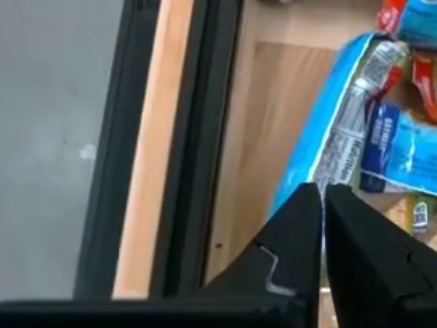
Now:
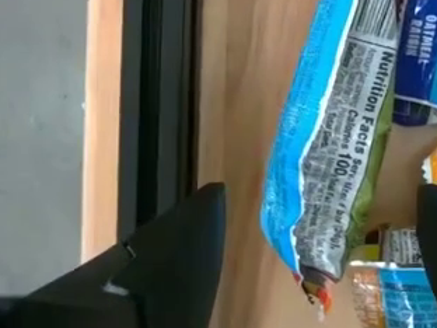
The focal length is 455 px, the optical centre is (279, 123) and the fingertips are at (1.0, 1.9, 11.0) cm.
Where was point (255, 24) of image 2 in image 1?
[268, 109]
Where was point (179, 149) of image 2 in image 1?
[207, 192]
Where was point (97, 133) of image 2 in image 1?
[146, 177]
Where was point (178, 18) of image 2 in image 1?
[216, 101]
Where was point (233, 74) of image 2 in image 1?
[248, 143]
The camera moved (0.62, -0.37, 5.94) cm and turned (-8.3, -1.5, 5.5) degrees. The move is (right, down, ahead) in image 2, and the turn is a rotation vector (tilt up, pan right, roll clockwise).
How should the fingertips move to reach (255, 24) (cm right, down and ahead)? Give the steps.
Match in image 1: (268, 109)
Lens distortion: small
Without the rotation = (268, 109) rotated by (8.3, 1.5, -5.5) degrees = (275, 43)
Shift in x = 275 - 255 = 20 px
Pixels from centre = 275 - 279 = -4 px
Depth = (focal length · move right - pixels from centre · move ahead) / shift = (455 · 0.62 - (-4) · 5.94) / 20 = (282.1 - (-23.76)) / 20 = 305.86 / 20 = 15.3 cm
Right of the camera = (x - centre x) · depth / focal length = (255 - 279) · 15.3 / 455 = -0.8 cm
Down from the camera = (y - centre y) · depth / focal length = (24 - 123) · 15.3 / 455 = -3.3 cm
From the fingertips = (right, down, depth) - fingertips = (-0.8, -3.3, 15.3) - (1.0, 1.9, 11.0) = (-1.8, -5.2, 4.3) cm
Would the fingertips close on that exact spot? no
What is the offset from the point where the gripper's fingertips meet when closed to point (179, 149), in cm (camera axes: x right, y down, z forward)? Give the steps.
Match in image 1: (207, 192)
Lens distortion: small
Without the rotation = (207, 192) rotated by (8.3, 1.5, -5.5) degrees = (224, 131)
Shift in x = 224 - 179 = 45 px
Pixels from centre = 224 - 279 = -55 px
Depth = (focal length · move right - pixels from centre · move ahead) / shift = (455 · 0.62 - (-55) · 5.94) / 45 = (282.1 - (-326.7)) / 45 = 608.8 / 45 = 13.5 cm
Right of the camera = (x - centre x) · depth / focal length = (179 - 279) · 13.5 / 455 = -3.0 cm
Down from the camera = (y - centre y) · depth / focal length = (149 - 123) · 13.5 / 455 = 0.8 cm
From the fingertips = (right, down, depth) - fingertips = (-3.0, 0.8, 13.5) - (1.0, 1.9, 11.0) = (-4.0, -1.1, 2.5) cm
Would the fingertips close on that exact spot? no
